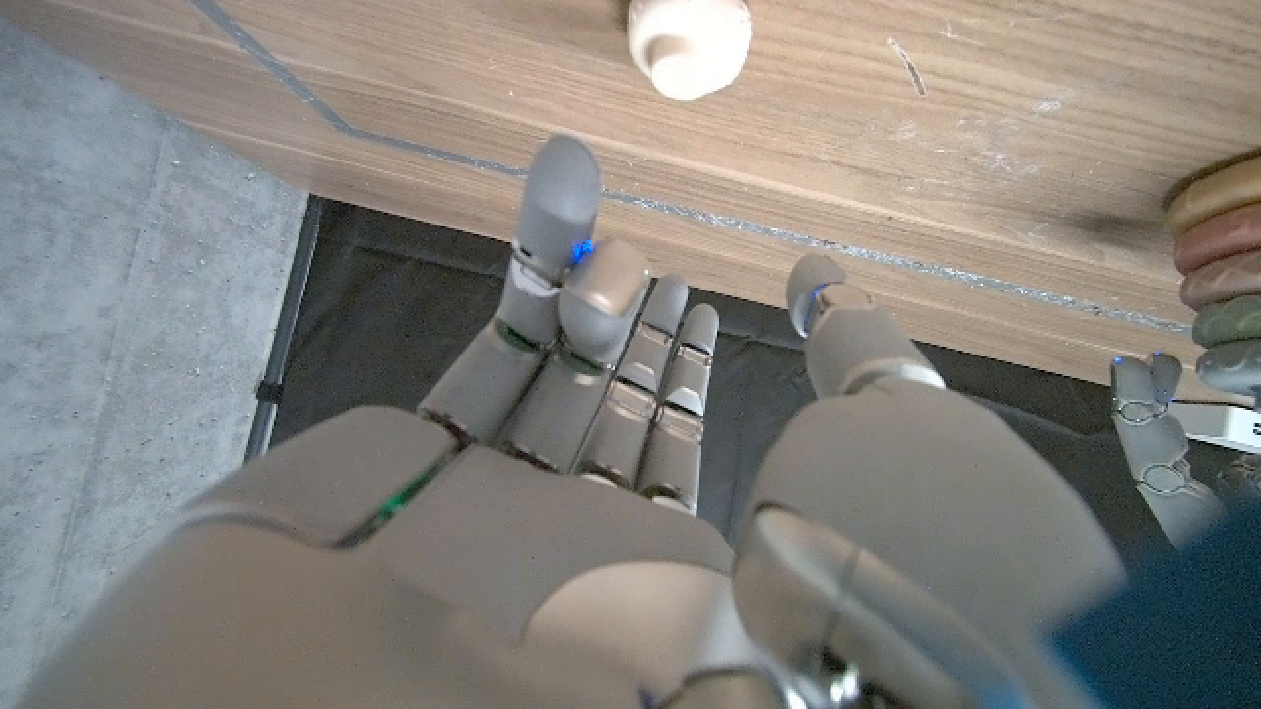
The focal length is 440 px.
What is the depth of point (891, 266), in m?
0.387
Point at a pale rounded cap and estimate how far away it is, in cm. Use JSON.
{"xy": [690, 36], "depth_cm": 16.5}
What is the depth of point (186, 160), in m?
0.459
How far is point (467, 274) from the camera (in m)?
0.611
